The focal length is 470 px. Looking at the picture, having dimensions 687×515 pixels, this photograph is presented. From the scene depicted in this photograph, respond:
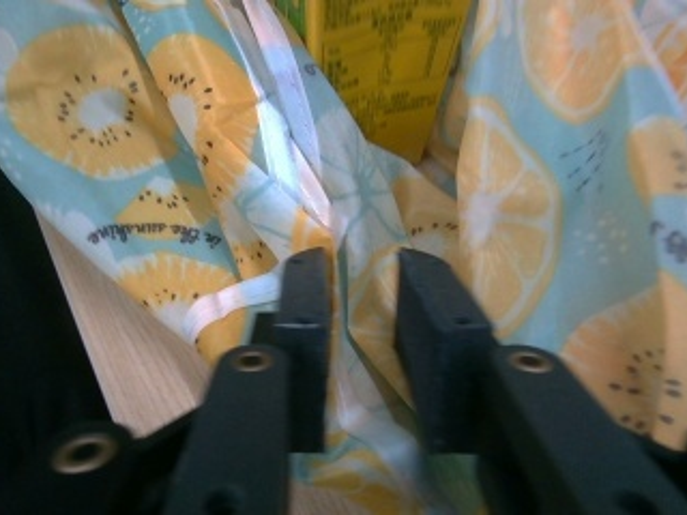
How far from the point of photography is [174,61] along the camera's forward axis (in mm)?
97

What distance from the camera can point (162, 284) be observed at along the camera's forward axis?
0.099 meters

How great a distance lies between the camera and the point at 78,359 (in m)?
0.197

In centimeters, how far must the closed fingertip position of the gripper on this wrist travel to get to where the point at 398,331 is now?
2.1

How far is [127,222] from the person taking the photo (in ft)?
0.343

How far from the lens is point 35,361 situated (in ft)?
0.634

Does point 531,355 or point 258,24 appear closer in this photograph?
point 531,355

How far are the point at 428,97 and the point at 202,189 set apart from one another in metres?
0.073

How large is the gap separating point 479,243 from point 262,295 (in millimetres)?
50

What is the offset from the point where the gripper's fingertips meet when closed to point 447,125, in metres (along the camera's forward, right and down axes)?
(0.035, 0.029, -0.048)

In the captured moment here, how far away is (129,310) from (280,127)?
0.255ft

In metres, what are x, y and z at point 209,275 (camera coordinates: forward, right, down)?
(0.101, -0.029, 0.004)

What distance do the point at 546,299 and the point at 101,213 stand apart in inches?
4.11

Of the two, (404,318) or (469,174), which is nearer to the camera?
(404,318)

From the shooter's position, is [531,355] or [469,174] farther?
[469,174]

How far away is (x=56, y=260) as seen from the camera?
0.462 ft

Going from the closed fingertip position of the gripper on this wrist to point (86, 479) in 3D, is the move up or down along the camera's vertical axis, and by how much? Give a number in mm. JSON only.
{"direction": "down", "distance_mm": 18}

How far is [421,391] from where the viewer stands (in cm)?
8.2

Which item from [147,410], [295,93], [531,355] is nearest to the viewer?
[531,355]

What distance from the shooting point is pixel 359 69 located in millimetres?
117

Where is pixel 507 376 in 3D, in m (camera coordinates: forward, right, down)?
(0.067, 0.023, 0.017)

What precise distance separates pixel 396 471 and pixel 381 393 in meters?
0.014

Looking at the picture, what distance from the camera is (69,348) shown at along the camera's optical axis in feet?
0.652

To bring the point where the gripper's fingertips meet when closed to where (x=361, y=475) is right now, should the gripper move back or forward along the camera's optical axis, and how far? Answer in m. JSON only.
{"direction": "back", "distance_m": 0.026}

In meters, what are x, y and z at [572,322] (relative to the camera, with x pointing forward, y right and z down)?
(0.109, 0.052, 0.015)

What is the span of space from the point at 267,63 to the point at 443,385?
0.072m

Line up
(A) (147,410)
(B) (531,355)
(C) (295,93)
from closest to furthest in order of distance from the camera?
(B) (531,355)
(C) (295,93)
(A) (147,410)
